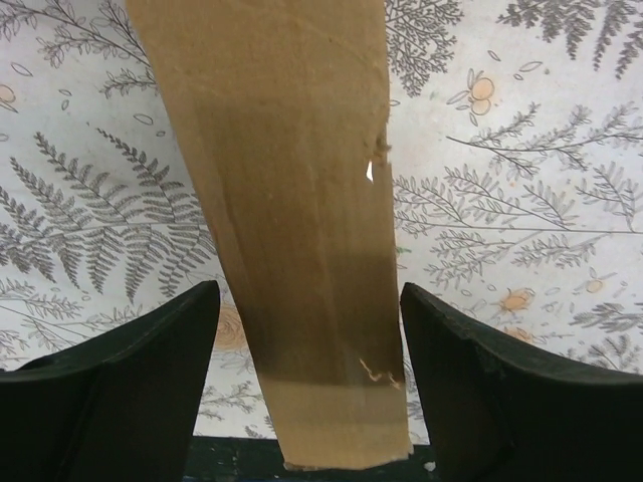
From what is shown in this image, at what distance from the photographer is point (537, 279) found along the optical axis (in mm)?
236

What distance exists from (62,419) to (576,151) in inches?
9.01

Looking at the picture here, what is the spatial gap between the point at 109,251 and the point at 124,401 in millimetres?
158

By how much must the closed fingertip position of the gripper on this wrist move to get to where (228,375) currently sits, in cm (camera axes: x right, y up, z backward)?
(-5.6, -7.1, -11.7)

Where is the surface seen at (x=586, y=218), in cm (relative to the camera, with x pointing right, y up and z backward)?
(15.0, 1.4, -21.5)

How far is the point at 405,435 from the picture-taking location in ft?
0.489

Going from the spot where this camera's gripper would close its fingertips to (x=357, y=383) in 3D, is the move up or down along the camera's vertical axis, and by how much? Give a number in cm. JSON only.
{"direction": "down", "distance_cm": 3.0}

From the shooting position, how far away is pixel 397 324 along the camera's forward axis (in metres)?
0.128

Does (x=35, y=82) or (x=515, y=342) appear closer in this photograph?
(x=515, y=342)

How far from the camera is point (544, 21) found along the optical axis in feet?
0.540

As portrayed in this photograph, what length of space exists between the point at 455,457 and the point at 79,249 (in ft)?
0.675

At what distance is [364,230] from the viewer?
11.1cm

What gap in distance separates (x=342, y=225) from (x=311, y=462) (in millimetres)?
107

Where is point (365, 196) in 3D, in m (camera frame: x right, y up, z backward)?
(0.014, 0.013, -0.106)

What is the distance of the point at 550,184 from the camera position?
0.203 meters

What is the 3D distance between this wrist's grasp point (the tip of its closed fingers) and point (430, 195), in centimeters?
9.3

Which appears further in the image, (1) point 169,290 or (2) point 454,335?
(1) point 169,290

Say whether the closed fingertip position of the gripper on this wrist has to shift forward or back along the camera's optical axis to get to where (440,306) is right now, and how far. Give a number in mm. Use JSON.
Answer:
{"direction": "back", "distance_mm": 34}

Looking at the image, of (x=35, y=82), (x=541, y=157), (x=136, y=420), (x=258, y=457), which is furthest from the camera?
(x=258, y=457)

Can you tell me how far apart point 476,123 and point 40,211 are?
221 millimetres

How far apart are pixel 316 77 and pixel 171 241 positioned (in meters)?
0.147

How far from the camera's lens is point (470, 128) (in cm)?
18.7

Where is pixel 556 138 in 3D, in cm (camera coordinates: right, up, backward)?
(11.9, 5.2, -19.1)

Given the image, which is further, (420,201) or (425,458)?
(425,458)

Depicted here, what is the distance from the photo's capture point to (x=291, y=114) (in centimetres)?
9.7

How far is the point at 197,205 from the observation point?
202mm

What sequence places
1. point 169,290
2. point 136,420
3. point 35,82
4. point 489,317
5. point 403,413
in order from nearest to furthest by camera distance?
point 136,420, point 403,413, point 35,82, point 169,290, point 489,317
